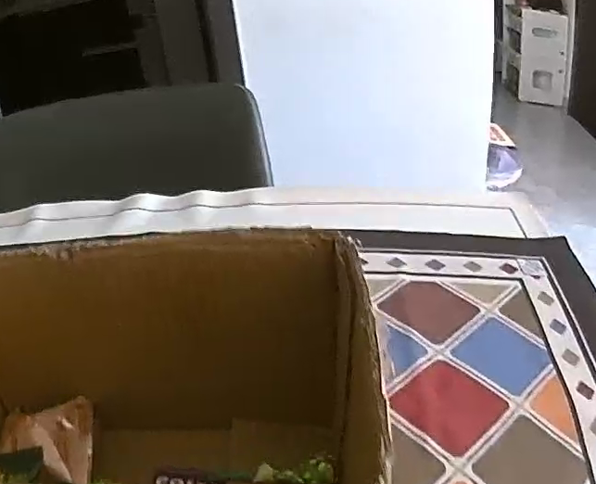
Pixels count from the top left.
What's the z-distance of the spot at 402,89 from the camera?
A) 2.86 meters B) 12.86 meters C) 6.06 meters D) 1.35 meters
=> D) 1.35 meters
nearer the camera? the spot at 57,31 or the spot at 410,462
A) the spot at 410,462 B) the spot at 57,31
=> A) the spot at 410,462
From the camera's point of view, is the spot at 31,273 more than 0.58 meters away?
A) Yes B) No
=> B) No
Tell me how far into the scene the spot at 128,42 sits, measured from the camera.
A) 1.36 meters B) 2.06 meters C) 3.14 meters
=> C) 3.14 meters
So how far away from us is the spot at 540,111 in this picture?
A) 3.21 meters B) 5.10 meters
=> A) 3.21 meters
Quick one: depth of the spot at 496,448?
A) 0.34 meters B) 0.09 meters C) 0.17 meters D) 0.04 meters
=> A) 0.34 meters
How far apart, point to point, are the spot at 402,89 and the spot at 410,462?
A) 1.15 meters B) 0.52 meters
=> A) 1.15 meters
